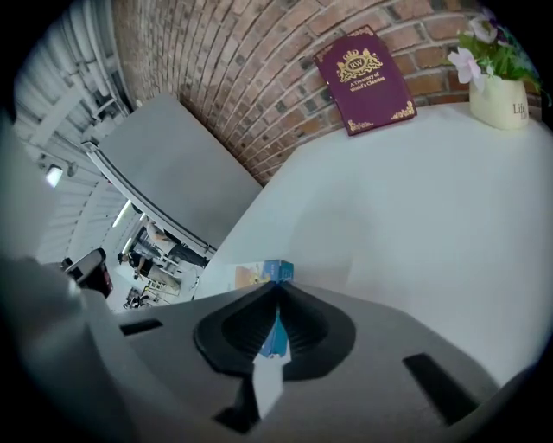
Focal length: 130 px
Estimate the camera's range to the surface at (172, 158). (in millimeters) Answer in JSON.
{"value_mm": 521}
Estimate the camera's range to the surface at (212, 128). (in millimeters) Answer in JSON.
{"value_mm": 688}
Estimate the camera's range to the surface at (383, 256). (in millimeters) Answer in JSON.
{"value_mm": 110}
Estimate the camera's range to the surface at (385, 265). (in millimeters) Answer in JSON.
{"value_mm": 104}
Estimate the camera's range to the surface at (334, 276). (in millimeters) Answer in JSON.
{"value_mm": 134}
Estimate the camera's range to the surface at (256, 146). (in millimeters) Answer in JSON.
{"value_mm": 659}
